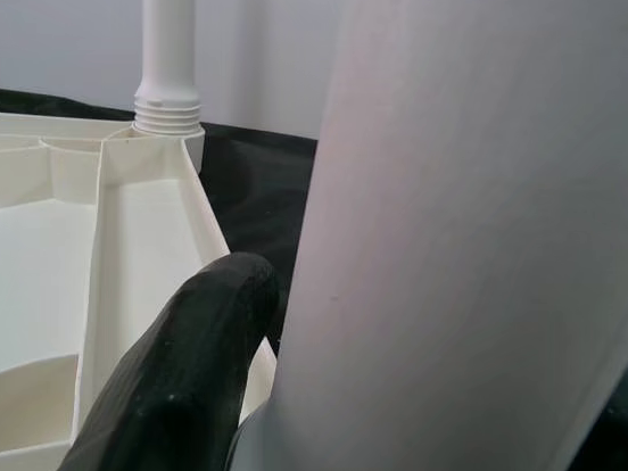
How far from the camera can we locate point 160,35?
0.46 m

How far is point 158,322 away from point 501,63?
0.06 m

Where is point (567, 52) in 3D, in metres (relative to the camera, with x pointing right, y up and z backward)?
(0.027, 0.020, -0.048)

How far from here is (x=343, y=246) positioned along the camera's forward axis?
0.186ft

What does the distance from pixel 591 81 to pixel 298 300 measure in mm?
43

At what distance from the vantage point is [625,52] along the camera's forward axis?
4.7cm

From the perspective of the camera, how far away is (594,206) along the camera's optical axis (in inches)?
2.08

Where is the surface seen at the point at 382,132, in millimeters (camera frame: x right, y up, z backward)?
(8, 13, -56)

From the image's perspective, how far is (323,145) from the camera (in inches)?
2.40

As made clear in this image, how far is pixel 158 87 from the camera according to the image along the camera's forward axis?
0.47 metres

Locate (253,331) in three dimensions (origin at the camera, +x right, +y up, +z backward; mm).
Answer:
(-10, -16, -75)

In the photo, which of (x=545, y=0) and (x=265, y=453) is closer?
(x=545, y=0)

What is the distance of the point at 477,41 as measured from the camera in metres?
0.05

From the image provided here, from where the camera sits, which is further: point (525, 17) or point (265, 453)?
point (265, 453)

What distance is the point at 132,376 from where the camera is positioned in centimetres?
6.0

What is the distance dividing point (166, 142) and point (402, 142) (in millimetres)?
441

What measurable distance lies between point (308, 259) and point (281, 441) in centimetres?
2.7

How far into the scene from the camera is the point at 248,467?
0.220ft

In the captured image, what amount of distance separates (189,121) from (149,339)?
1.517 ft
